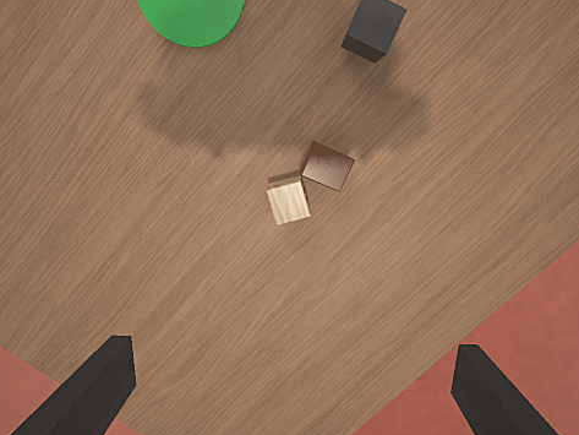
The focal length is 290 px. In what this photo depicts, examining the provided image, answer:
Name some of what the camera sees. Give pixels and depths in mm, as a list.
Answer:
- block (288,200): 255 mm
- cube (373,27): 207 mm

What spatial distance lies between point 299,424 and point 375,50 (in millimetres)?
412

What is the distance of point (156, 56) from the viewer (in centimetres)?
24.8

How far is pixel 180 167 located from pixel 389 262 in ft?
0.757

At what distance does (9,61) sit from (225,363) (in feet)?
1.165

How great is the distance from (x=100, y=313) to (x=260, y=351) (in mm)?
174

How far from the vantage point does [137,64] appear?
0.250 meters

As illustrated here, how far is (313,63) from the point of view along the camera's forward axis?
0.807 ft

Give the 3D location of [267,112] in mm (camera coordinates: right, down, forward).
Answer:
(-20, -98, 260)

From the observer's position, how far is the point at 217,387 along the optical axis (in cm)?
35.5

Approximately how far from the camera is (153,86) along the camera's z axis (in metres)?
0.255

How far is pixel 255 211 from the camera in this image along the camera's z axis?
28.9cm

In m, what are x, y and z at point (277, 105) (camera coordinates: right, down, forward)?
(-0.011, -0.104, 0.258)

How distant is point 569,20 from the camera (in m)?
0.230

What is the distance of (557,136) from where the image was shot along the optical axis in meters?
0.261
